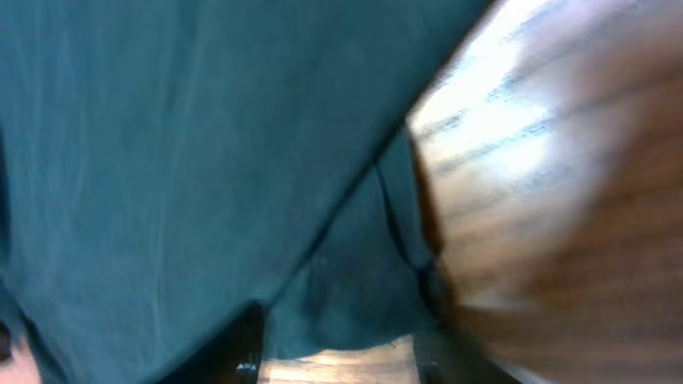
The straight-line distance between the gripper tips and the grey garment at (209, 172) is 2.9 in.
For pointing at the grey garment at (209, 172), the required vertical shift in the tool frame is up.
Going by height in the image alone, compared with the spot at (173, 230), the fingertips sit lower.
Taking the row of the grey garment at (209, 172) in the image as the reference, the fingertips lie below it.
